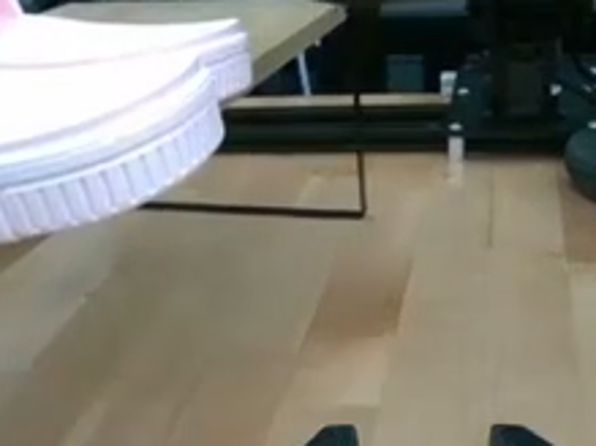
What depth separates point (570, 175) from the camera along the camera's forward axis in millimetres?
655

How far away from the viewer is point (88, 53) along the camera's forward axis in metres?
0.324

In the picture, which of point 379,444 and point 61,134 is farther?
point 379,444

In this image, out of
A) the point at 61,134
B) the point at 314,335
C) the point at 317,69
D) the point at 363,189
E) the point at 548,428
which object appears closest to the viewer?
the point at 61,134

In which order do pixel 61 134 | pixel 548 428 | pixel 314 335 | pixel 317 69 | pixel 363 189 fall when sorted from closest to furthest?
pixel 61 134
pixel 548 428
pixel 314 335
pixel 363 189
pixel 317 69

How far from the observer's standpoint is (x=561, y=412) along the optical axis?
1.281 ft

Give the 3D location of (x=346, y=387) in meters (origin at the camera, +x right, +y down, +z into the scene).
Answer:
(0.024, 0.081, 0.425)

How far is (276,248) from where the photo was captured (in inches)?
23.01

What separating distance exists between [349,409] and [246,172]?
1.148 ft

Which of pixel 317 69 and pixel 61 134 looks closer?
pixel 61 134

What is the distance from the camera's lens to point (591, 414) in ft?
1.266

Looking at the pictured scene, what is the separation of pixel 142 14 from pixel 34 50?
23.4 centimetres

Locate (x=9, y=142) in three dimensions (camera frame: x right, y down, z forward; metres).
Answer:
(-0.071, -0.019, 0.224)

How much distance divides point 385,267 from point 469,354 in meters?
0.113

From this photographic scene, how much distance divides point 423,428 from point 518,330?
0.325 ft

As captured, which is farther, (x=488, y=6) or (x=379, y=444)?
(x=488, y=6)

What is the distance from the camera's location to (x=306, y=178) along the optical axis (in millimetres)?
701

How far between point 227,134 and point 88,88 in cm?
55.6

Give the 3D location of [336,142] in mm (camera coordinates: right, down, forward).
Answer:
(34, -67, 768)

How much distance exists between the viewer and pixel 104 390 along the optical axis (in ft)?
1.458

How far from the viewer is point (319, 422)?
1.315 feet

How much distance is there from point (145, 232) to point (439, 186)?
21.8cm

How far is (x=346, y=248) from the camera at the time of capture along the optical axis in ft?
1.883
